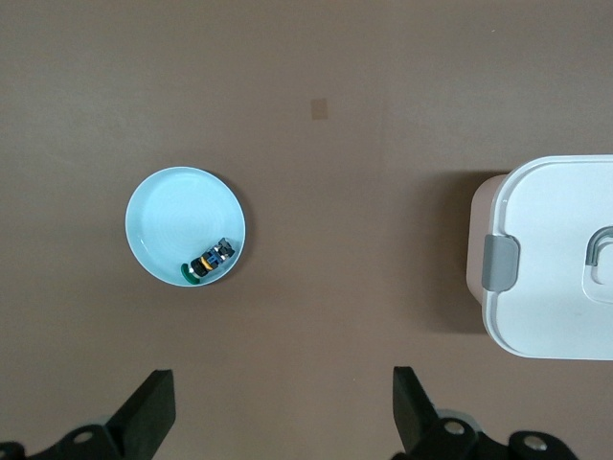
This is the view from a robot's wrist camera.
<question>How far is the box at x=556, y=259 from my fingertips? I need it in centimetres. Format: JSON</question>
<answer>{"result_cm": 38.4}</answer>
